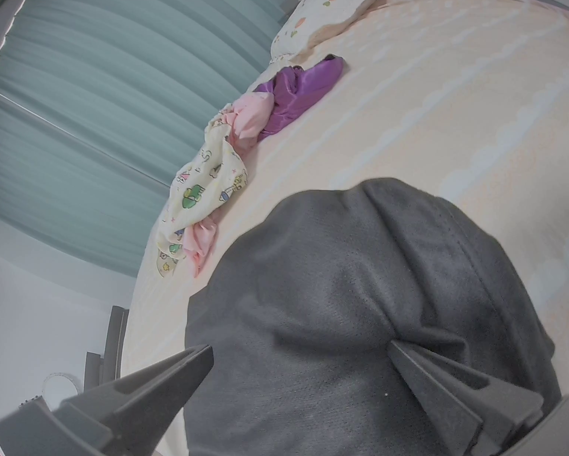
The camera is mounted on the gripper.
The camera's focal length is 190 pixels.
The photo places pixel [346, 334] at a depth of 8 centimetres.
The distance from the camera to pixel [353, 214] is 11 centimetres.
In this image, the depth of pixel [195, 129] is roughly 137 centimetres.
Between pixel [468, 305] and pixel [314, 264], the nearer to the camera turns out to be pixel [468, 305].
